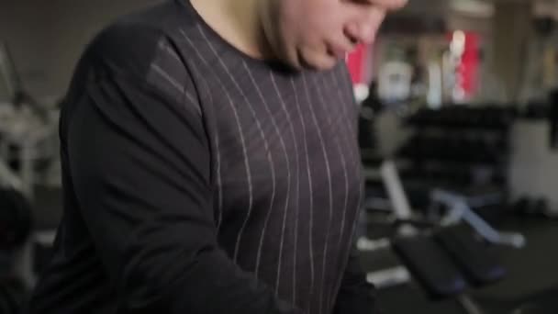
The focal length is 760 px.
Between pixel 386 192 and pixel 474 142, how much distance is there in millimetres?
1195

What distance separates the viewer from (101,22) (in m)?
1.88

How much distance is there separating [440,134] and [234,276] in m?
6.27

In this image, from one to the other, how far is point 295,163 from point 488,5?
10929 millimetres

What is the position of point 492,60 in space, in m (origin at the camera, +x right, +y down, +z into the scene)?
(2.60, -1.18, 9.23)

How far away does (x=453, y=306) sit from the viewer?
11.6 feet

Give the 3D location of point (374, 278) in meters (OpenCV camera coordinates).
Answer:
(0.47, 0.60, 3.73)

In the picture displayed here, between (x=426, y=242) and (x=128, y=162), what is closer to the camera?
(x=128, y=162)

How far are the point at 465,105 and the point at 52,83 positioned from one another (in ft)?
16.5

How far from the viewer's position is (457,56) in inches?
392

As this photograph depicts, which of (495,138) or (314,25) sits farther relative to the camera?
(495,138)

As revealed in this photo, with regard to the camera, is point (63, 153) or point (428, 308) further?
point (428, 308)

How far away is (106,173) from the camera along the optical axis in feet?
1.84

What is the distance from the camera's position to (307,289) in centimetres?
75

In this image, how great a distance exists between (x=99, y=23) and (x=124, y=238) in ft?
4.76

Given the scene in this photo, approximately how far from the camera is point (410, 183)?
222 inches

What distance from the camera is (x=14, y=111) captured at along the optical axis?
126 inches

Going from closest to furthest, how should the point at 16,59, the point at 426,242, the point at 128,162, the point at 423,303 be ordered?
1. the point at 128,162
2. the point at 426,242
3. the point at 16,59
4. the point at 423,303

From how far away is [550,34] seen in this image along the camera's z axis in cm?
873

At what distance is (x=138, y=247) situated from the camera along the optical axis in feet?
1.84

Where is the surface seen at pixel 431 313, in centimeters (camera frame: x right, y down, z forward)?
(68, 70, 339)

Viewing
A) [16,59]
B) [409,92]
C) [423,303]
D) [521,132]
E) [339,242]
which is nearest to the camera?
[339,242]

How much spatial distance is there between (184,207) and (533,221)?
548 centimetres
